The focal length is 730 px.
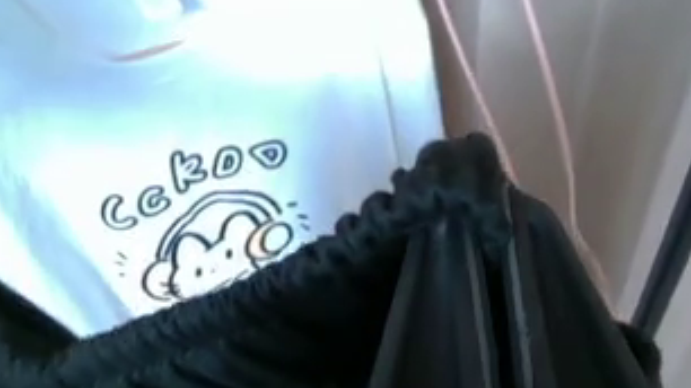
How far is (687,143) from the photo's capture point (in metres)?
0.702

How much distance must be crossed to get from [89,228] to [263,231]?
162mm

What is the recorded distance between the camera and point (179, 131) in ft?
2.058

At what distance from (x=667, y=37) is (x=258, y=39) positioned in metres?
0.367

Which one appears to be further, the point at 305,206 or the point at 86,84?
the point at 305,206

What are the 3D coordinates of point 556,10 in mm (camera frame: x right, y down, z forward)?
(200, -175, 693)

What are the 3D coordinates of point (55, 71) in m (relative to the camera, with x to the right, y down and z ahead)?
(-0.203, -0.086, 0.549)

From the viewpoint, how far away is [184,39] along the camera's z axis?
1.890ft

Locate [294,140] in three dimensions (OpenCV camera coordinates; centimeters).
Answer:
(-4.5, -4.8, 67.8)

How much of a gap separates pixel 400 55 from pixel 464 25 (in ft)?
0.322

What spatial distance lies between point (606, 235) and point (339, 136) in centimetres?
38.4

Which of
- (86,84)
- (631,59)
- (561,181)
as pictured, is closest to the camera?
(86,84)

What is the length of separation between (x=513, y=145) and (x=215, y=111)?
34.4 centimetres

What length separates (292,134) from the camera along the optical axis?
671 mm

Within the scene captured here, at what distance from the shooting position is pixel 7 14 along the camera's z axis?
51.1cm

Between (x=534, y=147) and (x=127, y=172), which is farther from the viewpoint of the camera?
(x=534, y=147)

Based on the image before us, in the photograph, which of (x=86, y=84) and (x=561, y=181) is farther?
(x=561, y=181)

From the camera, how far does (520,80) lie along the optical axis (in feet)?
2.460

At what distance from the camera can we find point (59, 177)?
612 millimetres

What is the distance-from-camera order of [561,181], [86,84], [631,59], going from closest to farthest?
[86,84], [631,59], [561,181]

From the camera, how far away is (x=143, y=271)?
70.8 cm

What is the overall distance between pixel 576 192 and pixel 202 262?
1.467ft

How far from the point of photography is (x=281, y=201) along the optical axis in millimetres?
721
